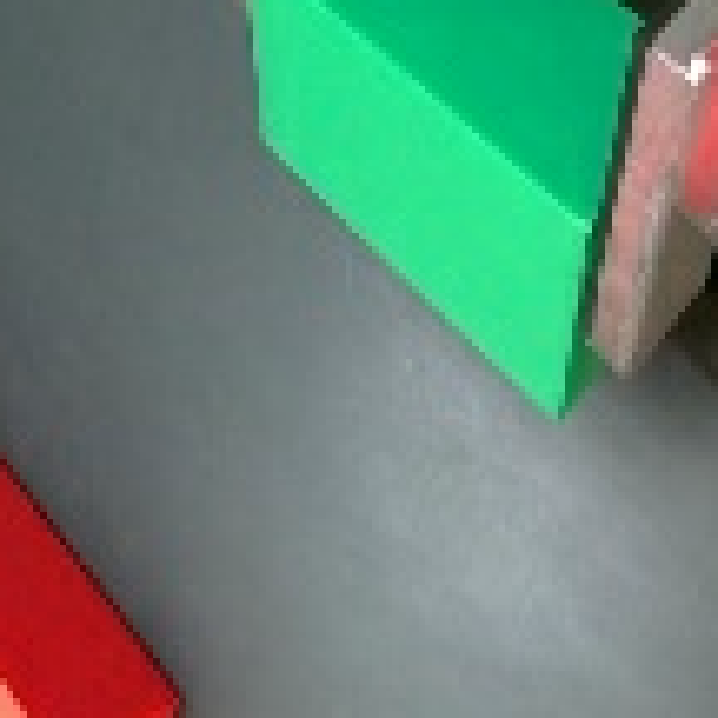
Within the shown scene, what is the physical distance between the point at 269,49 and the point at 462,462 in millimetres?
90

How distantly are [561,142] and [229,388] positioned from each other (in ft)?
0.422

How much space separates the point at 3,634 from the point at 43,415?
6.2 cm

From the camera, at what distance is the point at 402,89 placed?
0.152 metres

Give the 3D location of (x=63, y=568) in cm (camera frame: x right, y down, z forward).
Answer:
(-7.1, 3.8, 25.3)

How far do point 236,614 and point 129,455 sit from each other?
41mm

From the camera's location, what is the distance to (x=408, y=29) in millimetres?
155

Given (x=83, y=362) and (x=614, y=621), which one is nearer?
(x=614, y=621)

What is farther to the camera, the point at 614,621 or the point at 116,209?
the point at 116,209

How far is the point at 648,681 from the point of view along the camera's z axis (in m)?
0.217

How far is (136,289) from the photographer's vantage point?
0.866 feet

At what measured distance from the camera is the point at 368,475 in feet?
0.790

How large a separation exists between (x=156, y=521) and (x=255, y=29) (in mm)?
115

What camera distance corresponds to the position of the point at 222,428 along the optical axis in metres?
0.254

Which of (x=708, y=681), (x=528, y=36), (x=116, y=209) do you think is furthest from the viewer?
(x=116, y=209)

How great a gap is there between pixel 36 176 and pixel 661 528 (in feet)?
0.564

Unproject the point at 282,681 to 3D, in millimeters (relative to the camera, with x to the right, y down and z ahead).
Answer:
(-18, 56, 244)

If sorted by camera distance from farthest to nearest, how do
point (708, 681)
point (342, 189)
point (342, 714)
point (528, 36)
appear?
point (342, 714), point (708, 681), point (342, 189), point (528, 36)

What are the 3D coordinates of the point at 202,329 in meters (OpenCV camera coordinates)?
(-0.038, -0.006, 0.257)

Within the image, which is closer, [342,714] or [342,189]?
[342,189]

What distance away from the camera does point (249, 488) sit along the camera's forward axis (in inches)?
9.86

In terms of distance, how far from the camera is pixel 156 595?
0.257m

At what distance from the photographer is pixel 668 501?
0.218 m
